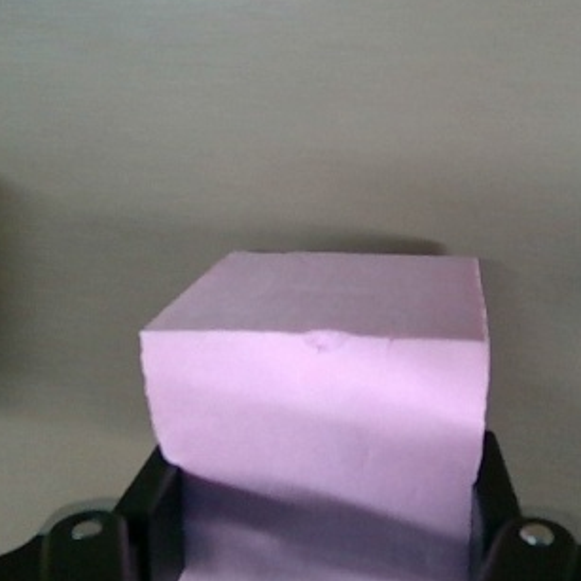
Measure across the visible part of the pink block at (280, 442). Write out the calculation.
True size ≈ 5.8 cm
Opposite edges: (158, 439), (480, 449)
Size in pixels = √((480 - 158)² + (449 - 439)²) = 322 px
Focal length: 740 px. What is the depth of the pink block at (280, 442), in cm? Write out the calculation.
Distance from the camera = focal length · true size / size in pixels = 740 · 5.8 / 322 = 13.3 cm
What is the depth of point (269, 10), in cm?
18.8
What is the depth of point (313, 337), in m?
0.129
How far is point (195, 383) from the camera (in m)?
0.131
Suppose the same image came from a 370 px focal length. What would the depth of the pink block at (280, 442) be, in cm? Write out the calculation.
Distance from the camera = focal length · true size / size in pixels = 370 · 5.8 / 322 = 6.7 cm
